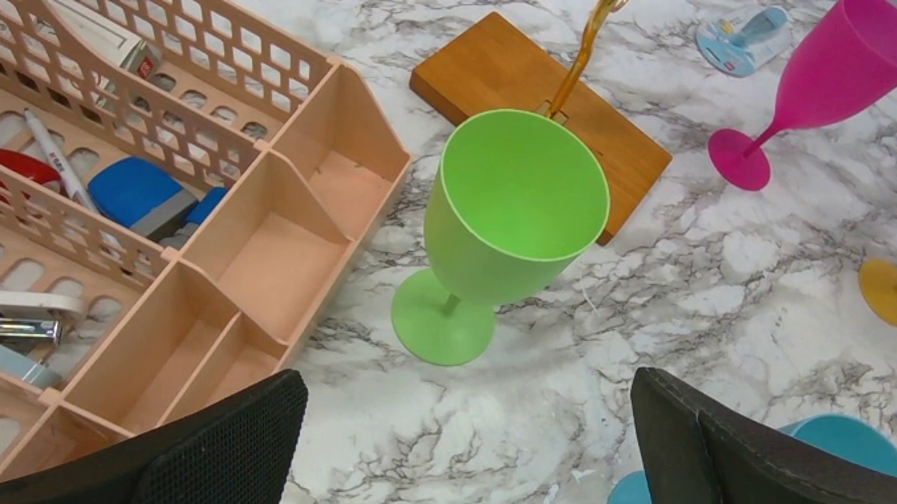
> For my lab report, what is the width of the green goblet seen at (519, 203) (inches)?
Approx. 2.7 inches.
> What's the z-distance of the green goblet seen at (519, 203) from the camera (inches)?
Approx. 12.8 inches.
